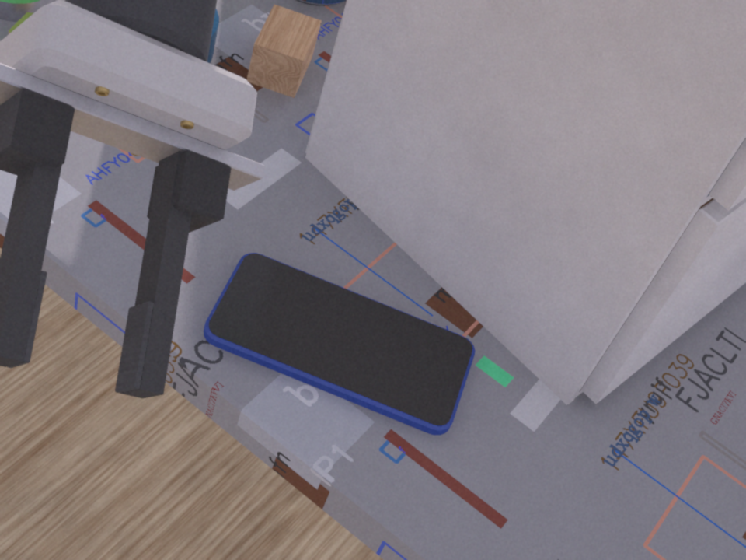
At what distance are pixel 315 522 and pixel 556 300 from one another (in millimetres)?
765

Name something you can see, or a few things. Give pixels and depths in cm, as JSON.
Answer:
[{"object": "block", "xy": [283, 50], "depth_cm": 76.9}]

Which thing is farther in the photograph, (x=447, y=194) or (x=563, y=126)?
(x=447, y=194)

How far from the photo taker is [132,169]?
2.344ft

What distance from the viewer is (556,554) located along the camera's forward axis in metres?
0.61

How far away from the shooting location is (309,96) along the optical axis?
79.7 centimetres

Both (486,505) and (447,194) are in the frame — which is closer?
(486,505)

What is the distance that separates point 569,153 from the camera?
1.953ft

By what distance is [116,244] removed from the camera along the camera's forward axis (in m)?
0.67

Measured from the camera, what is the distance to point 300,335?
0.65 metres

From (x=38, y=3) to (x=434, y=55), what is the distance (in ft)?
0.96

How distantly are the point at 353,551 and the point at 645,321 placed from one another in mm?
786

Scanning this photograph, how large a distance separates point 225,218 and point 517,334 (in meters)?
0.19

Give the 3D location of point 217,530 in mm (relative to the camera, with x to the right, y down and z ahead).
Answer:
(-174, 280, 1308)

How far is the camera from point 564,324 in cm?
65.1

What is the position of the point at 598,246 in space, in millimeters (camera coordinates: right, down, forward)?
(117, -17, 608)

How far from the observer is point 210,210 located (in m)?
0.43

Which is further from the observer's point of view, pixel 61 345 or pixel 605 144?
pixel 61 345
